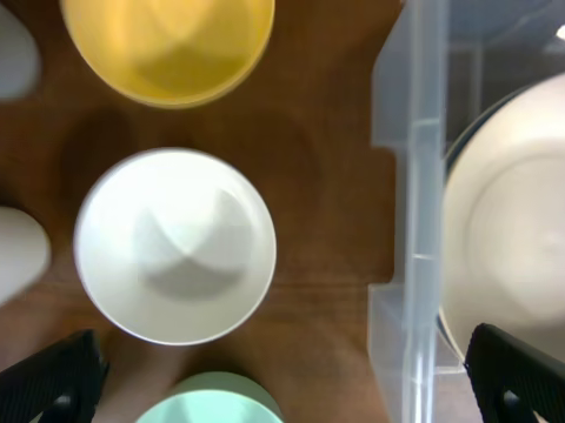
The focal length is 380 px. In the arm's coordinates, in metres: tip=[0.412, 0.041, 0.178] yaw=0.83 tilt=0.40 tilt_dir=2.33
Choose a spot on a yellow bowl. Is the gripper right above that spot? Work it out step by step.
Yellow bowl: at (172, 51)
Spot straight below the gripper: (281, 243)
Gap right in the picture ≈ -0.076 m
Gap up in the picture ≈ 0.134 m
Picture right, in the arm's axes = (cos(yaw), sin(yaw)) = (cos(0.83), sin(0.83)) = (0.675, 0.738)
Picture up, in the arm's axes = (-sin(yaw), cos(yaw)) = (-0.738, 0.675)
Move = gap right × picture right + gap up × picture up = -0.076 × (0.675, 0.738) + 0.134 × (-0.738, 0.675) = (-0.150, 0.034) m
Target = tip + move = (0.412, 0.041) + (-0.150, 0.034) = (0.262, 0.075) m
Length of the move = √((-0.150)² + 0.034²) = 0.154 m
Lined up (within 0.02 m)? 0.154 ≥ 0.02, so no
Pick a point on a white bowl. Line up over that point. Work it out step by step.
White bowl: at (174, 246)
Spot straight below the gripper: (281, 243)
Gap right in the picture ≈ -0.078 m
Gap up in the picture ≈ -0.002 m
Picture right, in the arm's axes = (cos(yaw), sin(yaw)) = (cos(0.83), sin(0.83)) = (0.675, 0.738)
Picture up, in the arm's axes = (-sin(yaw), cos(yaw)) = (-0.738, 0.675)
Move = gap right × picture right + gap up × picture up = -0.078 × (0.675, 0.738) + (-0.002) × (-0.738, 0.675) = (-0.051, -0.059) m
Target = tip + move = (0.412, 0.041) + (-0.051, -0.059) = (0.361, -0.018) m
Length of the move = √((-0.051)² + (-0.059)²) = 0.078 m
Lined up already (within 0.02 m)? 0.078 ≥ 0.02, so no
